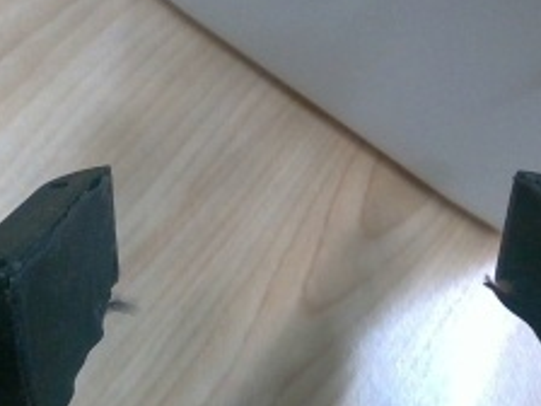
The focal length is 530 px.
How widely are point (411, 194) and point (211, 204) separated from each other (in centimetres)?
6.1

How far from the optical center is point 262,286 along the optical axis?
13.9cm

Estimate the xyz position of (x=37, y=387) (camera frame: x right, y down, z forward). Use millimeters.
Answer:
(-31, 24, 69)

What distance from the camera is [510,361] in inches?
5.60

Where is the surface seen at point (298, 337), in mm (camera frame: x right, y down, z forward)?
(7, 34, 135)

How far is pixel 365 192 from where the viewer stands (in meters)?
0.158

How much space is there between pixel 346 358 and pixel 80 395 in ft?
0.210

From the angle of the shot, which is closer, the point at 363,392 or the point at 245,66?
the point at 363,392

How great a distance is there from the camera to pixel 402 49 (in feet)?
0.417

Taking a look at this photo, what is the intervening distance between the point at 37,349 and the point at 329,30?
0.105m

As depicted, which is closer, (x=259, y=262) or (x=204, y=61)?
(x=259, y=262)

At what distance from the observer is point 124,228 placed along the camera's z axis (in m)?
0.139

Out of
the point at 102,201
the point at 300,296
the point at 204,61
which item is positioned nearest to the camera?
the point at 102,201

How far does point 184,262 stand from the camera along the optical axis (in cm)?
13.8

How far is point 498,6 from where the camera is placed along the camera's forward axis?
0.342 feet

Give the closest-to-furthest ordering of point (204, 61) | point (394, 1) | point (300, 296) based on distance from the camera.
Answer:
point (394, 1)
point (300, 296)
point (204, 61)

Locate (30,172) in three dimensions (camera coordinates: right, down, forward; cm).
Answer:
(-6.6, -0.8, 14.1)

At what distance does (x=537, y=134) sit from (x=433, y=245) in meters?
0.046

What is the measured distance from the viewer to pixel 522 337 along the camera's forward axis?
0.479 feet

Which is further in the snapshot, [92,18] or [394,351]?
[92,18]

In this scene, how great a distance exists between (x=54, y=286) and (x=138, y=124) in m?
0.088

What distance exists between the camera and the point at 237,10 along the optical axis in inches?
6.03

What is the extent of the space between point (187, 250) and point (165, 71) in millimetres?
61
